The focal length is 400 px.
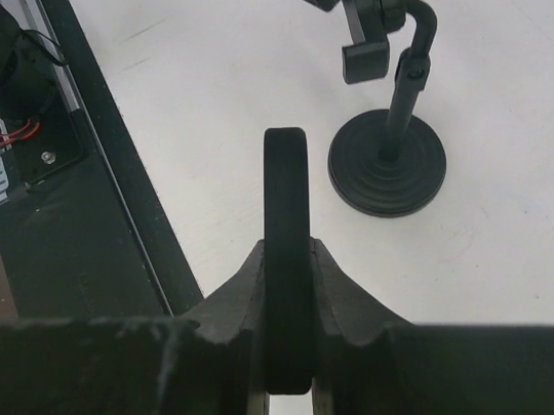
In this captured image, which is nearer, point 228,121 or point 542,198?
point 542,198

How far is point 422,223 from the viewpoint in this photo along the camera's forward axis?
36.9cm

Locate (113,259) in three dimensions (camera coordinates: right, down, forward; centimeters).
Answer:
(-15.9, 5.1, 39.5)

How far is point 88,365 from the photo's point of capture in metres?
0.03

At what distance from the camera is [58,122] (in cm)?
44.6

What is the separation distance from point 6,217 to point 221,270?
9.29 inches

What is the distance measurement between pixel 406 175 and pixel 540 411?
361mm

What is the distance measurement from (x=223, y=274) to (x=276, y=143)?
10.92 inches

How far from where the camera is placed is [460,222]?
364 millimetres

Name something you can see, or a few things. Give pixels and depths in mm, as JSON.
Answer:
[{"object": "phone", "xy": [284, 185], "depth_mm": 116}]

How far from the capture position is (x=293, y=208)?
113mm

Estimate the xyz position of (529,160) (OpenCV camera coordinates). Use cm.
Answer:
(24.5, -4.6, 37.3)

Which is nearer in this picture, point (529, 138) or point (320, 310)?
point (320, 310)

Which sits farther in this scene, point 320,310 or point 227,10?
point 227,10

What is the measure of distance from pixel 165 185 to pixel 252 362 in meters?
0.36

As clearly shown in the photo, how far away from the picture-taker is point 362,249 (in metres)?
0.37

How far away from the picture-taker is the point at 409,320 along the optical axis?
34.6cm

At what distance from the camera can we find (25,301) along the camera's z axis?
0.39 metres
